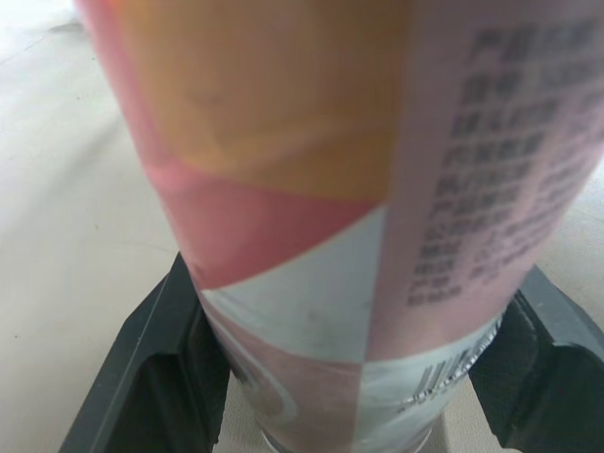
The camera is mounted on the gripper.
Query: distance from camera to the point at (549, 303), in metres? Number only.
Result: 0.061
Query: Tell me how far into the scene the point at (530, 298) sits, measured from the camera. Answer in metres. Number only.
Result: 0.061
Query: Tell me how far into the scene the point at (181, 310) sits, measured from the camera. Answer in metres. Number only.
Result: 0.063
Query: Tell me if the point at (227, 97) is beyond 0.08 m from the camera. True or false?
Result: false
